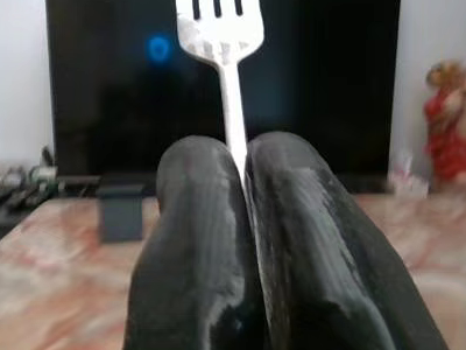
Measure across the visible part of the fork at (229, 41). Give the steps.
True span ≈ 2.3 cm
Edge pixels: (183, 48), (263, 37)
Apparent span = sqrt((263 - 183)^2 + (48 - 37)^2) = 81 px
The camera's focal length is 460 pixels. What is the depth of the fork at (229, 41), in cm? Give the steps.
Depth = focal length * true span / apparent span = 460 * 2.3 / 81 = 13.1 cm
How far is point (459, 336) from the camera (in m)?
0.424
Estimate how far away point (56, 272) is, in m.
0.590
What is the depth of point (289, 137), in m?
0.088
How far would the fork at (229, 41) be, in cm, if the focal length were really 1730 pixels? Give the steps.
Depth = focal length * true span / apparent span = 1730 * 2.3 / 81 = 49.1 cm
